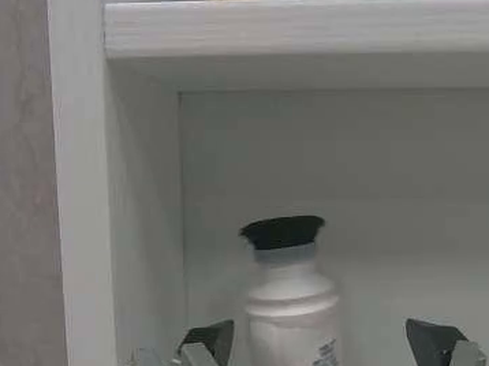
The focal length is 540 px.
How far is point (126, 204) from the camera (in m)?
0.176
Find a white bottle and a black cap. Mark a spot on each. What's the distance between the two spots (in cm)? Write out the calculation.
White bottle: pixel (290, 307), depth ≈ 20.8 cm
Black cap: pixel (279, 232), depth ≈ 21.4 cm
Gap in the image plane ≈ 2.9 cm
Depth gap = 21.4 - 20.8 = 0.6 cm
Straight-line distance = √(gap in the image plane² + depth gap²) = √(2.9² + 0.6²) = 3.0 cm
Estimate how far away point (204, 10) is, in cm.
16.5
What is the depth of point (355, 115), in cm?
25.4
